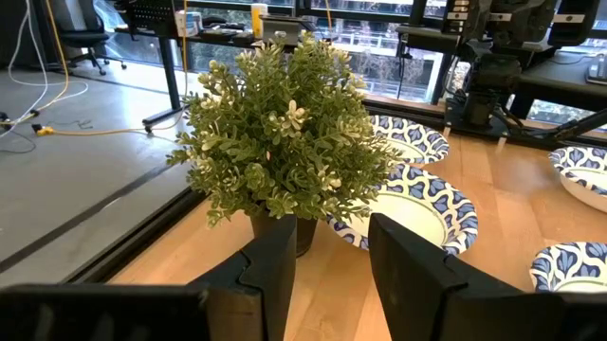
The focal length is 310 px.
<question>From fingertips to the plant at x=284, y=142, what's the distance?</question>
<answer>13.2 cm in a straight line.</answer>
